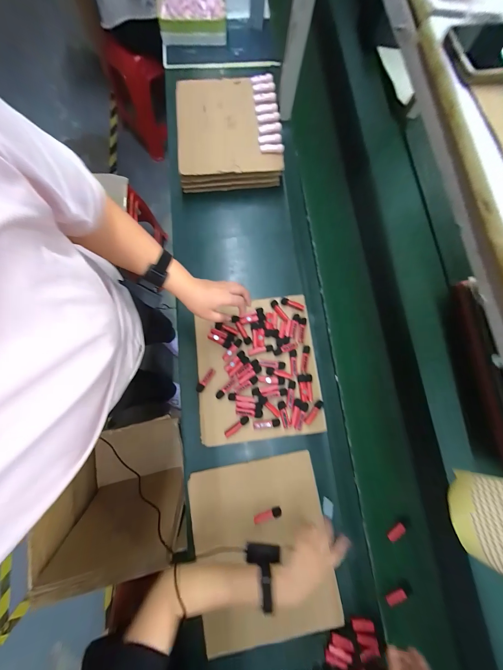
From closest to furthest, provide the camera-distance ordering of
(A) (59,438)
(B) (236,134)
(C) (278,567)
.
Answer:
(A) (59,438) < (C) (278,567) < (B) (236,134)

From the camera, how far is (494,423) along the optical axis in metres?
0.628

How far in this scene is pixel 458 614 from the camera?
53.8 cm

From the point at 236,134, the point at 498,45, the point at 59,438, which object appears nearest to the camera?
the point at 59,438

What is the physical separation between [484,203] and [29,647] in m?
2.312

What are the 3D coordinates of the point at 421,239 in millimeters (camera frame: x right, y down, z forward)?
(656, -369, 934)

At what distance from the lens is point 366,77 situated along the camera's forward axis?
934 mm

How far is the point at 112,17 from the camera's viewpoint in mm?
1095

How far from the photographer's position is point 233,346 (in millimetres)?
618

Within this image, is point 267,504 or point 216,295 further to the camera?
point 267,504

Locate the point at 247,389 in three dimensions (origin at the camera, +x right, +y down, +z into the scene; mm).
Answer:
(-9, 134, 593)

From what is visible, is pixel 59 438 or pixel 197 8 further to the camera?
pixel 197 8

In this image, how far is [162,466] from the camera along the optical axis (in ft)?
3.007

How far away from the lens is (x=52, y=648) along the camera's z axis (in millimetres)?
1173

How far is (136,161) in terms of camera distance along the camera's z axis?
5.208ft

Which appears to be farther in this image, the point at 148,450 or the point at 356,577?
the point at 148,450

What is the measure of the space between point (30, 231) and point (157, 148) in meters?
1.911

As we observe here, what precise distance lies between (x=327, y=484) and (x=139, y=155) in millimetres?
2031

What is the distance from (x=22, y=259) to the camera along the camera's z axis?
0.170m

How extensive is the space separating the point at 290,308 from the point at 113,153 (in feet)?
6.020

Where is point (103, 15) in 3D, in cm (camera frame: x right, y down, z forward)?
(-67.8, -147.0, 111.4)

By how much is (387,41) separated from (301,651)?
170.9 cm

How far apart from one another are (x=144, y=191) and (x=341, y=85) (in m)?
1.175
